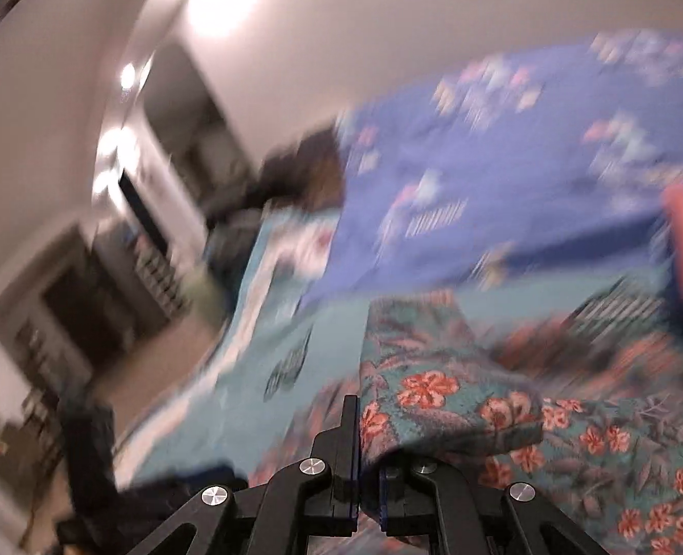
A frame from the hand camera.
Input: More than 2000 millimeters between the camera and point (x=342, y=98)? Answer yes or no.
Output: no
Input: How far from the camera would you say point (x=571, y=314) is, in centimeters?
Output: 27.1 centimeters
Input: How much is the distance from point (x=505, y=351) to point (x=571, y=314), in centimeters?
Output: 10.0 centimeters
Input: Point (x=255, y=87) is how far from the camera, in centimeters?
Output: 136.1 centimeters
